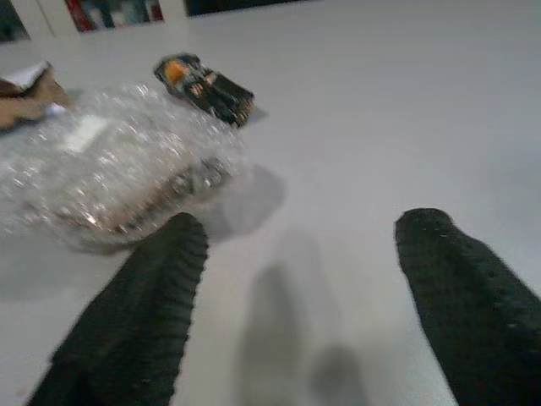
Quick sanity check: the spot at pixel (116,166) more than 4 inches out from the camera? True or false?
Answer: true
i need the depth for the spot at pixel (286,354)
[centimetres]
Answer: 12 centimetres
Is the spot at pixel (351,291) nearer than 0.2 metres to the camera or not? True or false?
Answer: true
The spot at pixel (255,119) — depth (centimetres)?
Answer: 25 centimetres
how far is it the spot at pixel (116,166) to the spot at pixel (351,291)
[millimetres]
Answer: 120 millimetres
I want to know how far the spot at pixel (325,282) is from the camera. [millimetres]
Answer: 142 millimetres
